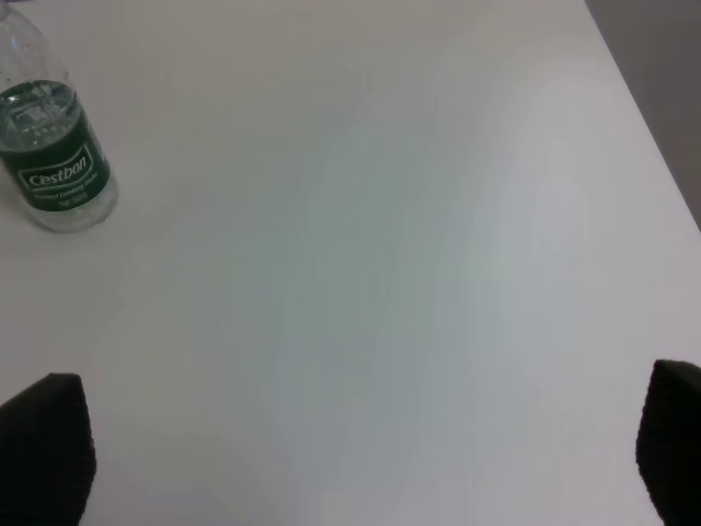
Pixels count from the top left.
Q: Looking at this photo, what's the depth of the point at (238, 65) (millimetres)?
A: 414 millimetres
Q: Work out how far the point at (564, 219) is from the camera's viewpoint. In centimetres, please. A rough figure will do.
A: 35 centimetres
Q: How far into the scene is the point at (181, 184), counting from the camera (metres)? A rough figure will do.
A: 0.35 metres
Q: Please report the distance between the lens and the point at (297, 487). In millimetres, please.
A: 257 millimetres
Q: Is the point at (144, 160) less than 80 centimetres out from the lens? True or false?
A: true
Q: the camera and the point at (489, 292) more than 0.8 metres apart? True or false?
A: false
